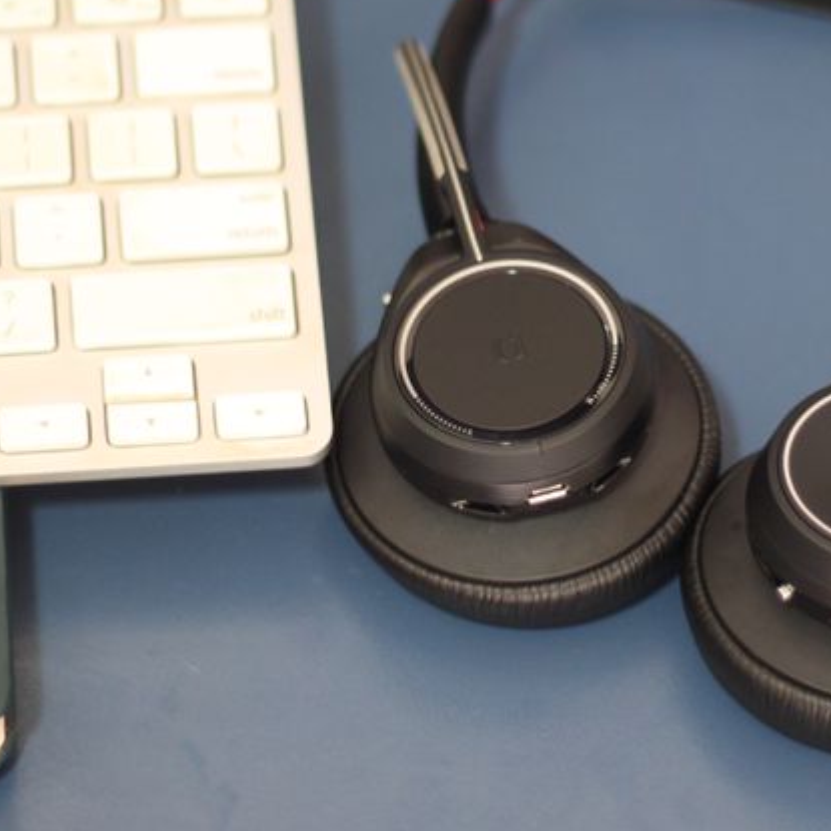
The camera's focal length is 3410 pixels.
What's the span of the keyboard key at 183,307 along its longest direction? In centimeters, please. 4.2 cm
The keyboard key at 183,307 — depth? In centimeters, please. 63.8 cm
